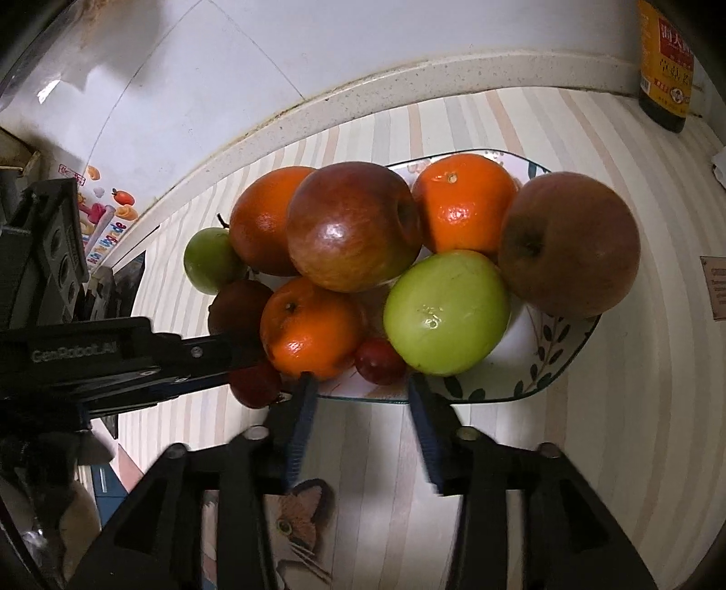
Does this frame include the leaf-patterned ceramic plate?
Yes.
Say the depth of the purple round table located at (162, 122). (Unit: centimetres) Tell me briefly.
I can't tell, because I don't see any purple round table.
